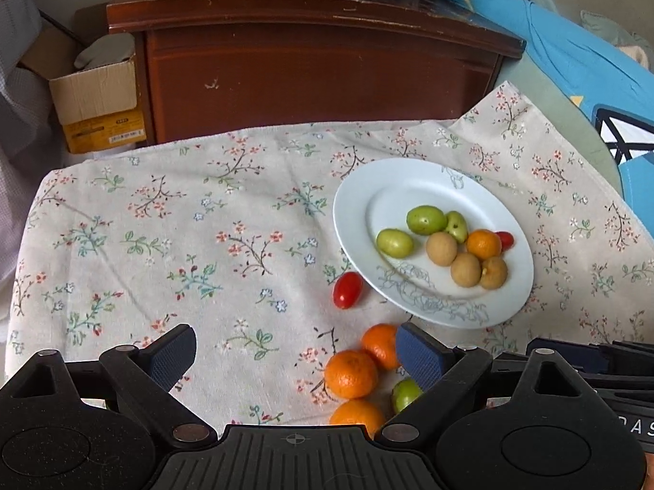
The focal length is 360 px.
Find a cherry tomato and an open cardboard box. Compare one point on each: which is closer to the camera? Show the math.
Cherry tomato: pixel (347, 289), depth ≈ 25.6 cm
Open cardboard box: pixel (97, 99), depth ≈ 40.4 cm
Compare the depths: 25.6 < 40.4
Closer: cherry tomato
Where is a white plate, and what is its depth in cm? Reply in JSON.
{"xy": [391, 194], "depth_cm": 34.7}
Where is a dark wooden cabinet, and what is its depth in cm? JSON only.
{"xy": [320, 55], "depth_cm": 33.6}
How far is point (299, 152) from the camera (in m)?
0.370
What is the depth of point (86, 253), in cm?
26.5
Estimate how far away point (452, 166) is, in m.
0.408
